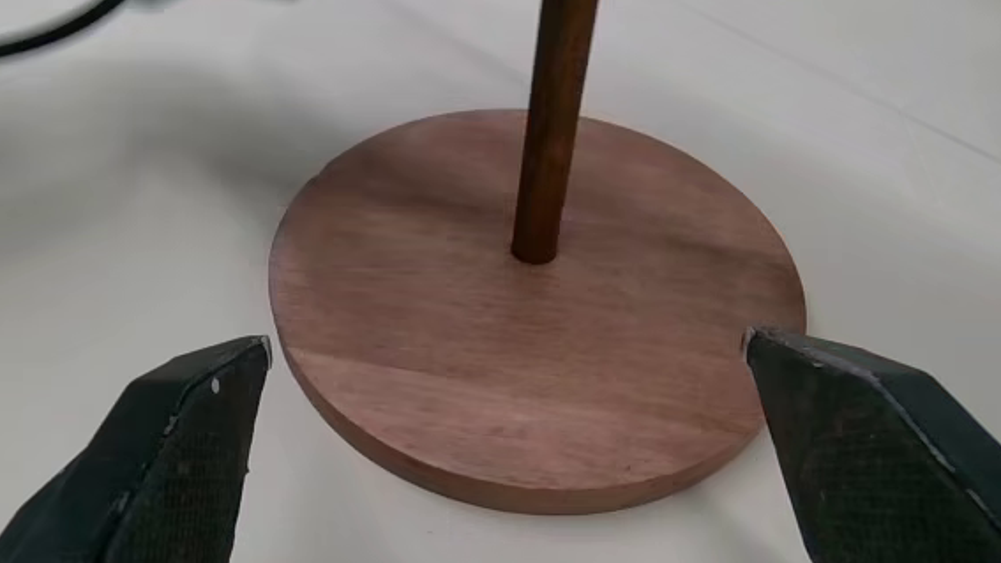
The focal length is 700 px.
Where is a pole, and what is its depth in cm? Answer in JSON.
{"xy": [565, 45], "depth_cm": 14.6}
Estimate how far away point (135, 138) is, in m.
0.244
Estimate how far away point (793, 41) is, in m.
0.305
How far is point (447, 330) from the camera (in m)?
0.169
